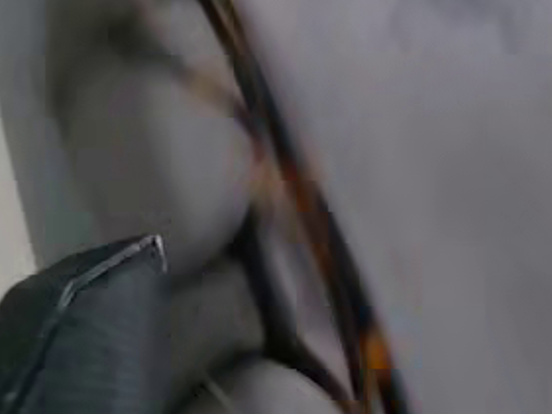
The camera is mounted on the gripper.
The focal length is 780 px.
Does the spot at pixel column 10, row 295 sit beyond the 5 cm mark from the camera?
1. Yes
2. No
1
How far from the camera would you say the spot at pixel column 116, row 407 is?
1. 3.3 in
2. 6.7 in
1
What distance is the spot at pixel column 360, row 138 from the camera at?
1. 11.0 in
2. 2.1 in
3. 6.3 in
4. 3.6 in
3
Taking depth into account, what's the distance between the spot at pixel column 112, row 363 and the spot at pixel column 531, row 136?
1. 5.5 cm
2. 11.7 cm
2
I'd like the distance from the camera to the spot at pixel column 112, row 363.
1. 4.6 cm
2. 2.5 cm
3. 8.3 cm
3
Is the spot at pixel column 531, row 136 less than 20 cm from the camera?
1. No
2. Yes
2
